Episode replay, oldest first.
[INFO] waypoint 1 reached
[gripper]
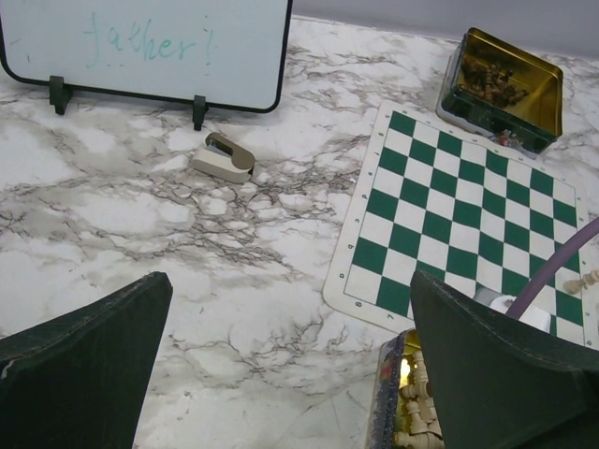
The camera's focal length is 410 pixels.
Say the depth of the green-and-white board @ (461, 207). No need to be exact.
Around 21 in.
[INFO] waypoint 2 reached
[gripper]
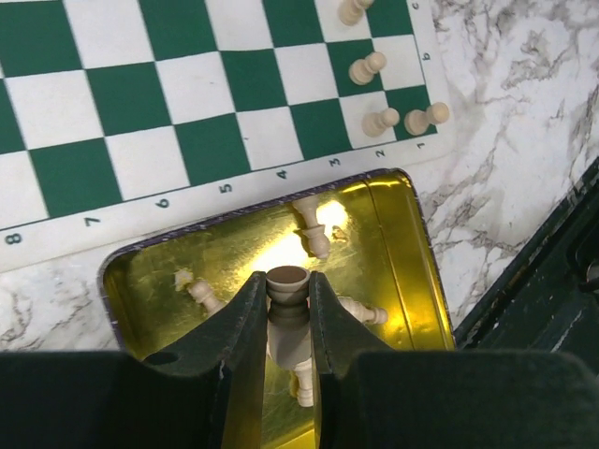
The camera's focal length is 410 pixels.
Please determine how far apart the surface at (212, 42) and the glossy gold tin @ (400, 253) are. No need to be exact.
Around 7 in.
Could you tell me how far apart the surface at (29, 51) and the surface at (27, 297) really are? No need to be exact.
Around 5 in.
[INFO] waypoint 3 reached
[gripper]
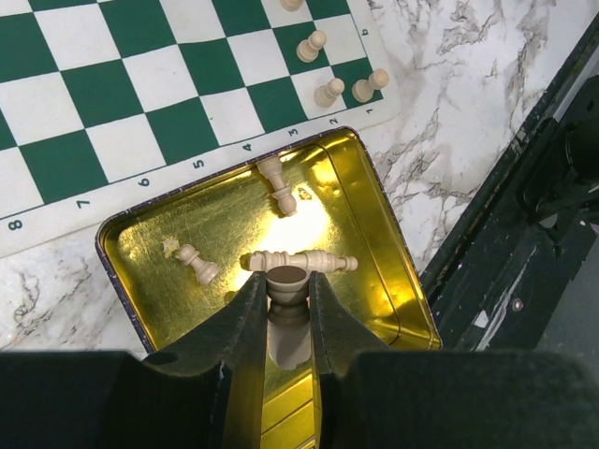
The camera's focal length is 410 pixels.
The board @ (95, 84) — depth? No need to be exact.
Around 10 in.
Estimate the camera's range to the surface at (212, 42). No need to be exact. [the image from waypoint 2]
Around 10 in.
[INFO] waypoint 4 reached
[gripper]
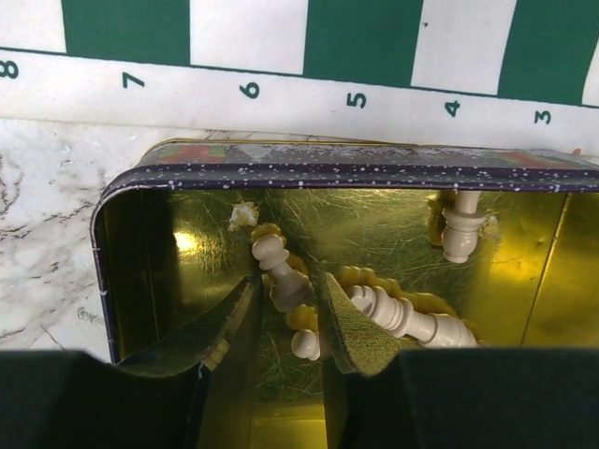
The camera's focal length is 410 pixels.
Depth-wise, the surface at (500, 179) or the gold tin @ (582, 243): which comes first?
The surface at (500, 179).
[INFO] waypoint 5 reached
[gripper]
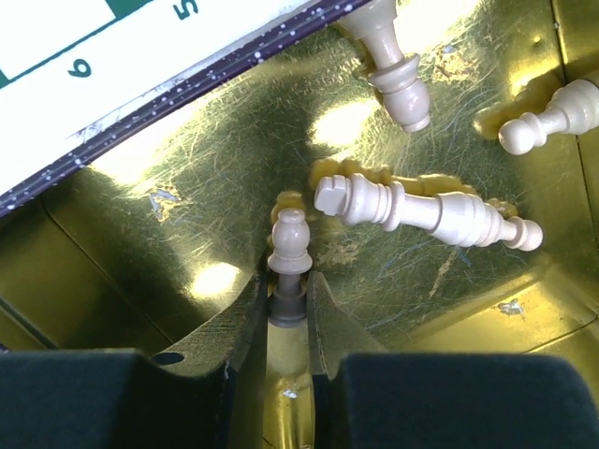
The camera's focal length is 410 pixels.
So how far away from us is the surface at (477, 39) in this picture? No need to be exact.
Around 5 in.
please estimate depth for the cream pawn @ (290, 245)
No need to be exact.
Around 5 in.
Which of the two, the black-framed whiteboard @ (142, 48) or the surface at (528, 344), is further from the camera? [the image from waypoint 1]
The black-framed whiteboard @ (142, 48).
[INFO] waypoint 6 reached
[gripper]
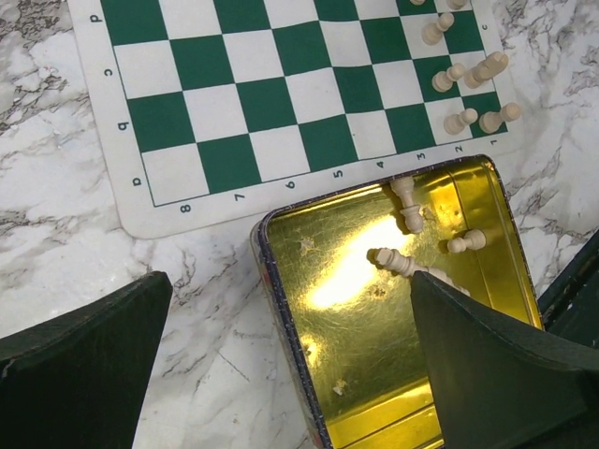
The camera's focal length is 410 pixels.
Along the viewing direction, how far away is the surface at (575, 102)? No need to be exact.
Around 15 in.
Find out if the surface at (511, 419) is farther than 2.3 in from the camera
Yep.
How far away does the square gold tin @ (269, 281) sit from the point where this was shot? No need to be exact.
Around 10 in.
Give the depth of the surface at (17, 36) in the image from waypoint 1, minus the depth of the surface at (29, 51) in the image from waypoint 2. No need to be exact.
8 in.
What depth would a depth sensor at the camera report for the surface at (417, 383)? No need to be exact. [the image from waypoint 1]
Around 15 in.
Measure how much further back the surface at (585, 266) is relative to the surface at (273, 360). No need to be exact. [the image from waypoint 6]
Around 3 in.
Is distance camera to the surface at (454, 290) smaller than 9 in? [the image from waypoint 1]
Yep.
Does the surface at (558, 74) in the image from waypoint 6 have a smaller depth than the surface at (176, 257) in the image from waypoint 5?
Nope.
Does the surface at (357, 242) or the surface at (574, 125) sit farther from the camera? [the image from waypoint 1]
The surface at (574, 125).
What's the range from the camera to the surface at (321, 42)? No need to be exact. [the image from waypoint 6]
Around 12 in.
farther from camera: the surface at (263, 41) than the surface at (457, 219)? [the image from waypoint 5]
Nope.
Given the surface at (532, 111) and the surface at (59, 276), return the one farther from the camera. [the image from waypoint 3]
The surface at (532, 111).
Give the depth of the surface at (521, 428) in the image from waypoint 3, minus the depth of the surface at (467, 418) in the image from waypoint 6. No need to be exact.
-3 in.
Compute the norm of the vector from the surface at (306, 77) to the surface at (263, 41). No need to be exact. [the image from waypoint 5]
Around 2 in.
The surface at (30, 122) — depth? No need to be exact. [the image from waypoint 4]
Around 5 in.
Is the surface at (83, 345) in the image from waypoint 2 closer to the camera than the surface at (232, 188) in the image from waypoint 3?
Yep.
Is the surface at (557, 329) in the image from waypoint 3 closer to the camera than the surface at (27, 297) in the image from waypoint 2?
Nope.
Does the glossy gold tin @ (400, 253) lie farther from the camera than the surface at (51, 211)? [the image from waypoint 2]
Yep.
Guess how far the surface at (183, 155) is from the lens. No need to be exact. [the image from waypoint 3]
Around 11 in.
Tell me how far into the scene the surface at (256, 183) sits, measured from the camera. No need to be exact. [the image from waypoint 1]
Around 19 in.
